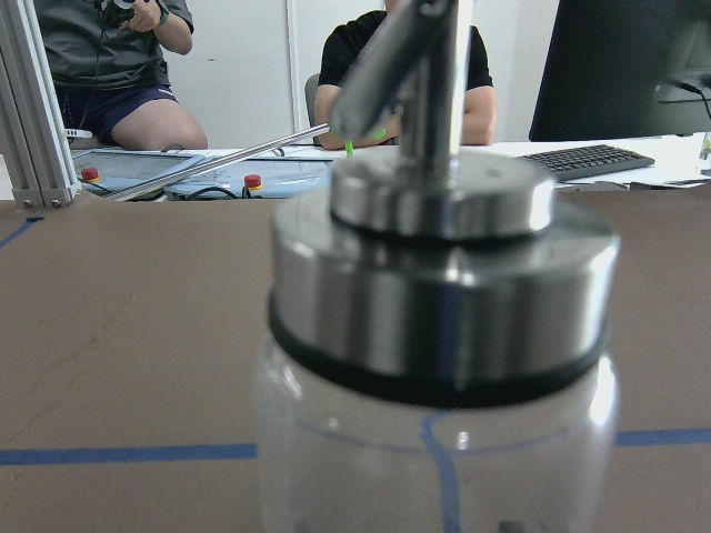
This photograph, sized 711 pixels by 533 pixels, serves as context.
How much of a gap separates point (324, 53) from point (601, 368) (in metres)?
1.198

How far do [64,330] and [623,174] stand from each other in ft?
3.306

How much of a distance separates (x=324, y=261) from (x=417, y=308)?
2.50 inches

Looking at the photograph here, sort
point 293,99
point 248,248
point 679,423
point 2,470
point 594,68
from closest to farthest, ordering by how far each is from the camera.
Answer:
point 2,470 < point 679,423 < point 248,248 < point 594,68 < point 293,99

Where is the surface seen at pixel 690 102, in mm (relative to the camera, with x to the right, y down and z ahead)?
(482, -235, 740)

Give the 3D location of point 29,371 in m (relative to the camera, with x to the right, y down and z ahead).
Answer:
(-0.212, 0.069, 0.332)

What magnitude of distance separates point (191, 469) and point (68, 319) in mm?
197

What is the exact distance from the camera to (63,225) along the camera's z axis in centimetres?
55.4

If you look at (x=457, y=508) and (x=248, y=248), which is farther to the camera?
(x=248, y=248)

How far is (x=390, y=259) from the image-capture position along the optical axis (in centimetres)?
29.0

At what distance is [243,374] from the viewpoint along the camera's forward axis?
32.6cm

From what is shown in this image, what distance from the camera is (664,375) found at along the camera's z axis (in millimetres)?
318

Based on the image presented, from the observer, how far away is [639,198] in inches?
24.07

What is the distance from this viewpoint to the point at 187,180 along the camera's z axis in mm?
933

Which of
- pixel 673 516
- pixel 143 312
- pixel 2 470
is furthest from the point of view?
pixel 143 312

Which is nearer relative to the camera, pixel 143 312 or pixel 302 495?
pixel 302 495

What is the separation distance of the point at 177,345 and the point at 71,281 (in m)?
0.154

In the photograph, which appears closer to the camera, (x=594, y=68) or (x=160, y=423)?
(x=160, y=423)

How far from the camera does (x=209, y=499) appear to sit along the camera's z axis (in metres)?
0.243

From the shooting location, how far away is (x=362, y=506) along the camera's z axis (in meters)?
0.238

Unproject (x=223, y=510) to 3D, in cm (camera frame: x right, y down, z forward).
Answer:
(-6.2, 11.4, 23.8)

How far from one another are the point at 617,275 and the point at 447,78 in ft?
0.810

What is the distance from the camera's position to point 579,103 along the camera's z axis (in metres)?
0.696
